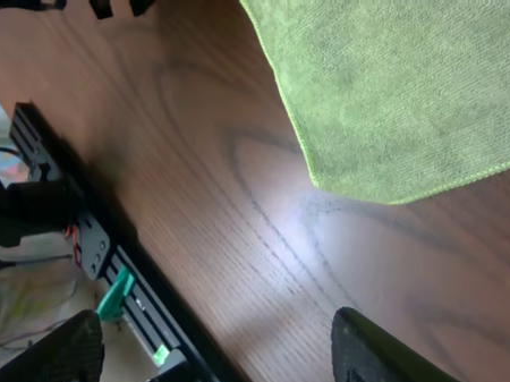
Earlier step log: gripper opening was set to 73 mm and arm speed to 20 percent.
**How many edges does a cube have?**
A cube has 12 edges.

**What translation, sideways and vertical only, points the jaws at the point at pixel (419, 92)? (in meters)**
right: 0.122 metres, then up: 0.041 metres

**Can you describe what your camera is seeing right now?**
I see a brown wood-grain table with a light green cloth on it, a black metal rail along the table's edge, and dark gripper parts at the edges of the view.

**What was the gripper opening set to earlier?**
73 mm

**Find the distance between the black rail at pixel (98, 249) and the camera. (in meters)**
0.409 metres

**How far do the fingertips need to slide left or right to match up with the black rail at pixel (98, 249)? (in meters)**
left: 0.129 metres

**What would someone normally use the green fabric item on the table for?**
Wiping or drying surfaces

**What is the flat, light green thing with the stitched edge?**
It is a cloth, lying on the table.

